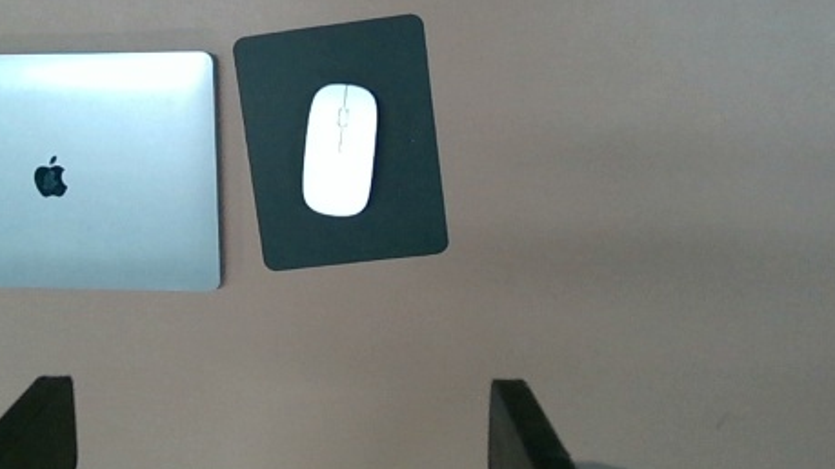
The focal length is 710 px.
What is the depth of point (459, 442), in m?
0.639
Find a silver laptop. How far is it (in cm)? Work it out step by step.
Pixel: (48, 169)
Opposite edges: (48, 54), (52, 285)
Size in the image = √((52 − 48)² + (285 − 54)²) = 231 px
Physical size ≈ 20.8 cm
Distance = focal length × physical size ÷ size in the image = 710 × 20.8 ÷ 231 = 63.9 cm
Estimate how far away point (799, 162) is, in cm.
58.9
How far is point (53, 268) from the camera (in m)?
0.637
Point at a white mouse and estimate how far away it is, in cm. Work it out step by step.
Pixel: (342, 119)
Opposite edges: (333, 216), (345, 83)
Size in the image = √((345 − 333)² + (216 − 83)²) = 134 px
Physical size ≈ 11.3 cm
Distance = focal length × physical size ÷ size in the image = 710 × 11.3 ÷ 134 = 59.9 cm
